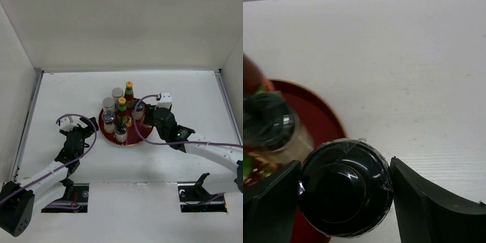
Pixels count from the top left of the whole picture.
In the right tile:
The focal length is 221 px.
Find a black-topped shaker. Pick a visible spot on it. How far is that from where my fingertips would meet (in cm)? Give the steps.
Where the fingertips would meet: pixel (345, 165), depth ~ 14.9 cm
Black-topped shaker: pixel (343, 193), depth ~ 11.0 cm
Ahead = object depth - fingertip depth = 11.0 - 14.9 = -3.9 cm
Right of the fingertips ~ 0.0 cm
Down from the fingertips ~ 0.9 cm
Total distance = sqrt(ahead**2 + right**2 + down**2) = sqrt((-3.9)**2 + 0.0**2 + 0.9**2) = 4.0 cm
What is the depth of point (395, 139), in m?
0.330
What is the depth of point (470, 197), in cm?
29.4
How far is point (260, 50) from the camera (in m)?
0.412
